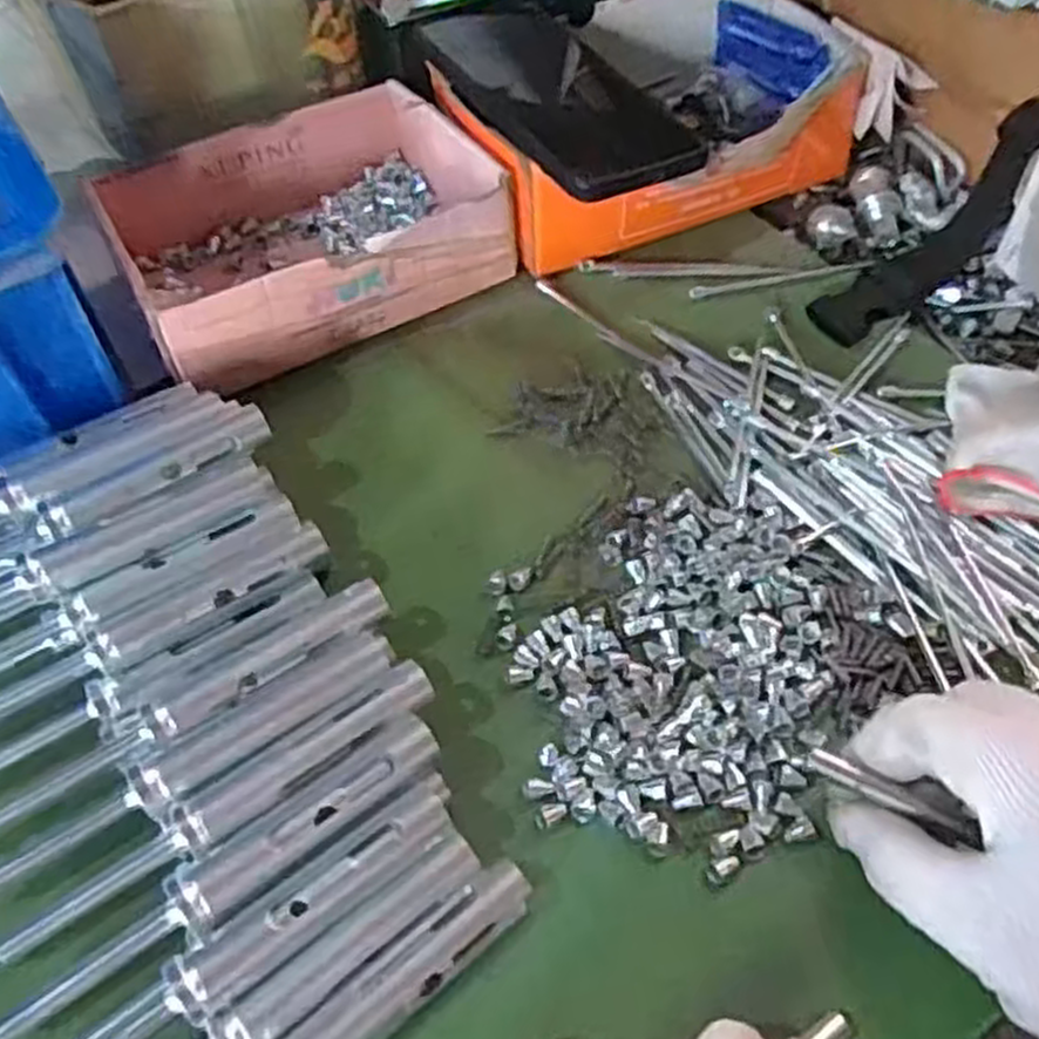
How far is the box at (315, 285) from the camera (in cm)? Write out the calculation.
Edges: (134, 299), (488, 154)
Physical span ≈ 19.1 cm
Span in pixels = √((488 - 134)² + (299 - 154)²) = 383 px
Focal length ≈ 940 px
Depth = focal length · physical span / span in pixels = 940 · 19.1 / 383 = 46.9 cm
